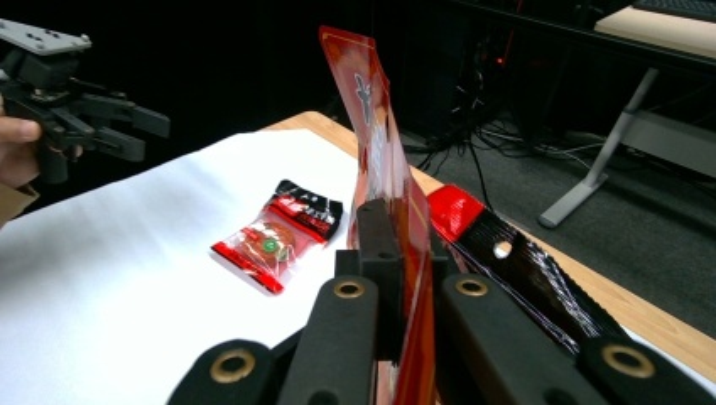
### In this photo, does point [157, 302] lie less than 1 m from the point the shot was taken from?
yes

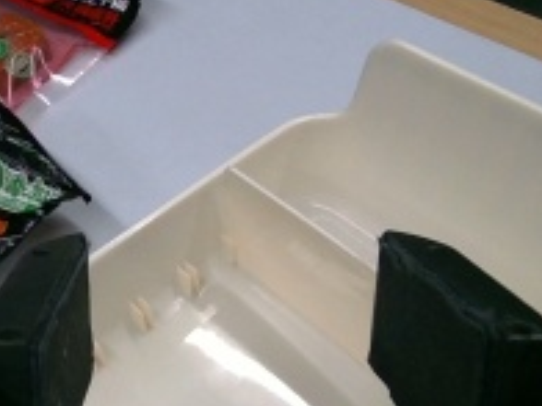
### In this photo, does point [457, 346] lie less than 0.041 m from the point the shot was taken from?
no

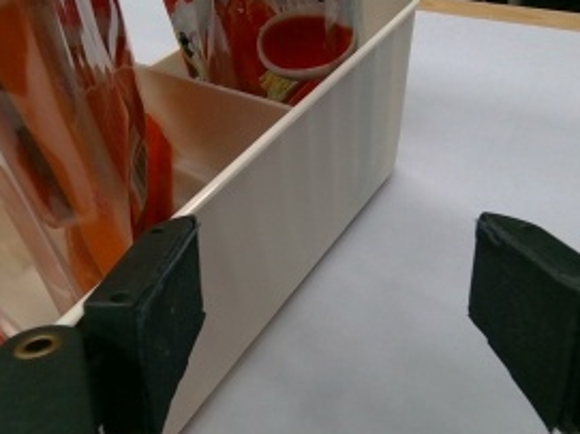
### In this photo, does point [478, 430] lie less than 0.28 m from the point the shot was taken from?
yes

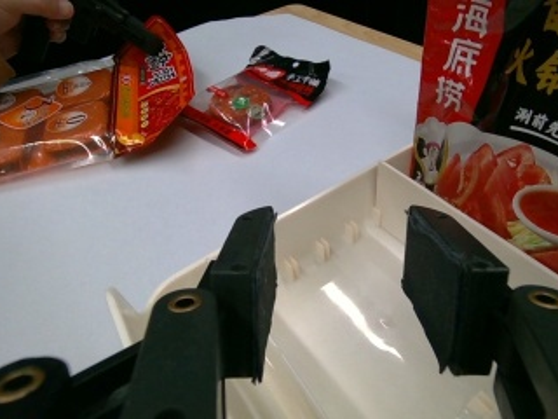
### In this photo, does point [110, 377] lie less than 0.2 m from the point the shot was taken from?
yes

